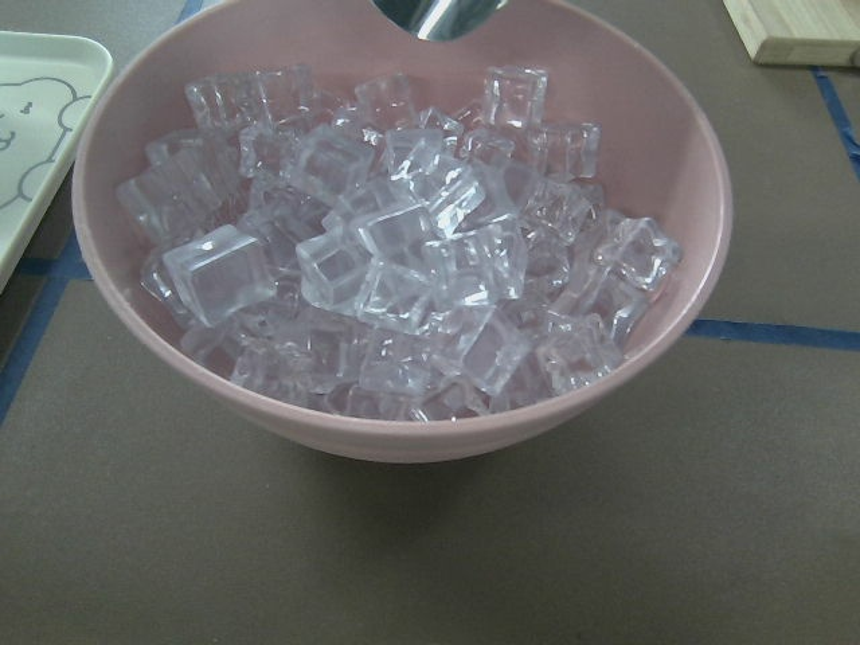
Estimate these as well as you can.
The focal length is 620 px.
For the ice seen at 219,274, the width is 0.027 m.
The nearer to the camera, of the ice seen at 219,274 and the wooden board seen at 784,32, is the ice.
